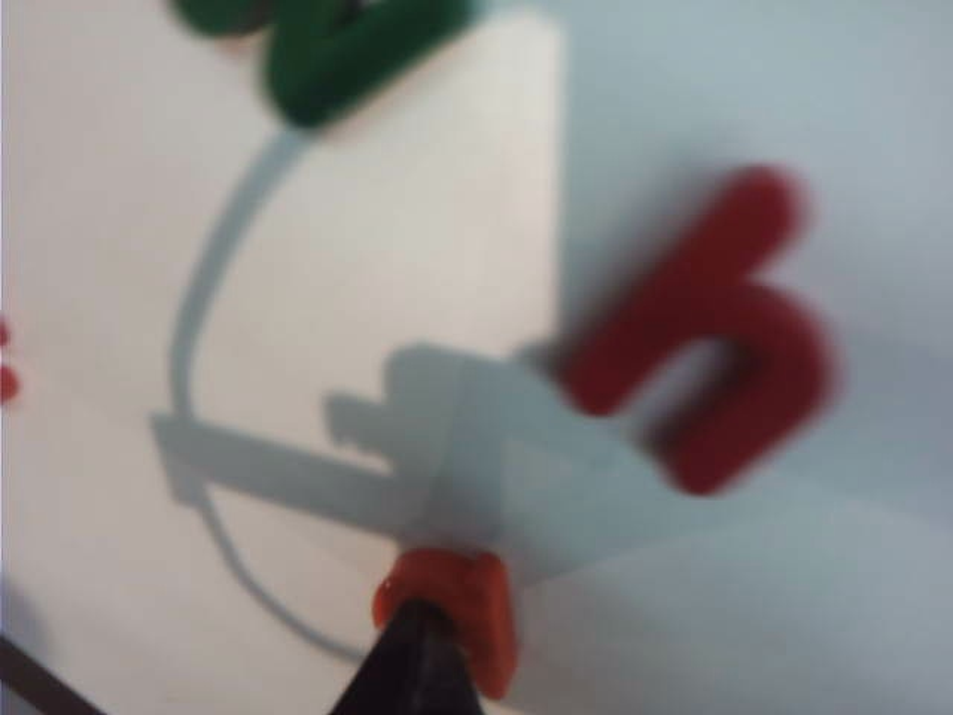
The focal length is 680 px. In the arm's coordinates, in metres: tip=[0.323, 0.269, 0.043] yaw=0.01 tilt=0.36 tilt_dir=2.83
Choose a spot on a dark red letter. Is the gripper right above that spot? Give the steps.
Dark red letter: pixel (697, 312)
Where the gripper would land: (441, 586)
Gap right in the image: about 0.031 m
Gap up in the image: about 0.051 m
Image right, in the arm's axes = (cos(yaw), sin(yaw)) = (cos(0.01), sin(0.01)) = (1.000, 0.010)
Image up, in the arm's axes = (-sin(yaw), cos(yaw)) = (-0.010, 1.000)
Move = gap right * image right + gap up * image up = 0.031 * (1.000, 0.010) + 0.051 * (-0.010, 1.000) = (0.030, 0.051) m
New position = tip + move = (0.323, 0.269) + (0.030, 0.051) = (0.353, 0.320) m
Length of the move = sqrt(0.030^2 + 0.051^2) = 0.059 m
Lined up (within 0.02 m)? 0.059 >= 0.02, so no
